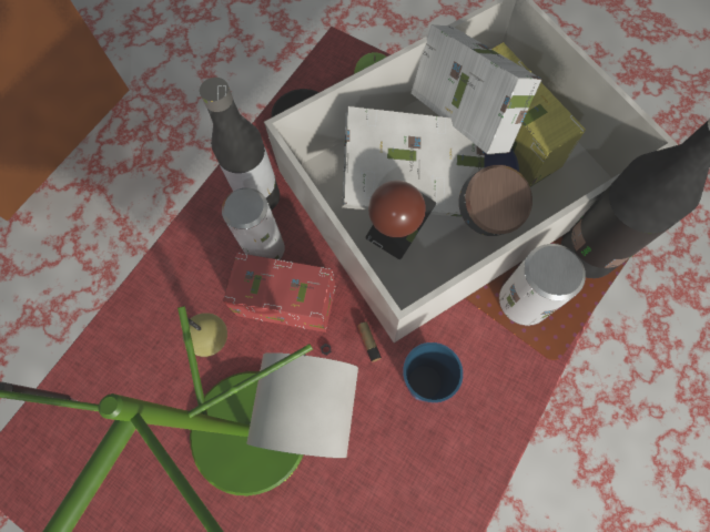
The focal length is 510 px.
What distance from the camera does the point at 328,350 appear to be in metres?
0.651

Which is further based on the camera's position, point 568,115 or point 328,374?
point 568,115

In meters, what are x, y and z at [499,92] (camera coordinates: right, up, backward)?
(0.165, 0.198, -0.582)

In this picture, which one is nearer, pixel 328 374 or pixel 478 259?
pixel 328 374

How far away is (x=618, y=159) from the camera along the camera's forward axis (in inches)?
27.44

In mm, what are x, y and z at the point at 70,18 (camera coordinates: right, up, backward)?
(-831, 724, -1492)

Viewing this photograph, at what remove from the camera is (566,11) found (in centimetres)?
190.7

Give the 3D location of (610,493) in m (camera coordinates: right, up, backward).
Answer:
(0.673, -0.600, -1.344)

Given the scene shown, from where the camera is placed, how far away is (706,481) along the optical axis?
1.349 meters

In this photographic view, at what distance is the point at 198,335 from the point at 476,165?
0.402 m

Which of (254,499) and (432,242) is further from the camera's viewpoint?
(432,242)

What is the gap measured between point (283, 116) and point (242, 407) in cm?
36.2

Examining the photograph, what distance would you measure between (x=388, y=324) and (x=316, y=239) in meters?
0.172

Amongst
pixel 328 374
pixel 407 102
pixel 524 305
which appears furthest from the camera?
pixel 407 102

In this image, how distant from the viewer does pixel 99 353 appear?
66.4cm

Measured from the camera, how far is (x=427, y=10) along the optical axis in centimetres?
192.5

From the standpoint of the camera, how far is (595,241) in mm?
603

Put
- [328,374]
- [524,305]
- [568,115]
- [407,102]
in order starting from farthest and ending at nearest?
[407,102], [568,115], [524,305], [328,374]

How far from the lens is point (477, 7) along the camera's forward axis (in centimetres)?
192.5

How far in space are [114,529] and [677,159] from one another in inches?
28.06

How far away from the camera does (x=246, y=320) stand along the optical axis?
2.212ft

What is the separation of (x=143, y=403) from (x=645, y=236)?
1.683 feet

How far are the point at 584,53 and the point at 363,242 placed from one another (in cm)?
37.5
